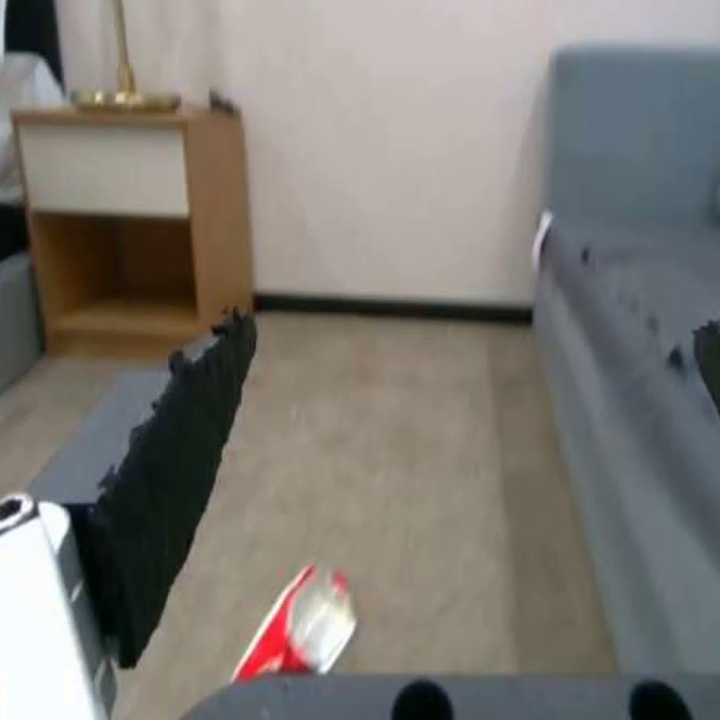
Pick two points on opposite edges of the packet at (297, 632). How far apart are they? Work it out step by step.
Physical span ≈ 10.0 cm
Opposite edges: (268, 615), (338, 658)
Apparent span = √((338 − 268)² + (658 − 615)²) = 82 px
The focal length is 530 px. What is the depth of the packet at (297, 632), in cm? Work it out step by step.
Distance from the camera = focal length × physical span / apparent span = 530 × 10.0 / 82 = 64.6 cm
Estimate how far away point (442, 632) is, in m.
0.674
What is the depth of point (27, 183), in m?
1.162
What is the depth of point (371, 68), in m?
1.391
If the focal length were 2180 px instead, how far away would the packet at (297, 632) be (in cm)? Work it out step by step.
Distance from the camera = focal length × physical span / apparent span = 2180 × 10.0 / 82 = 265.9 cm
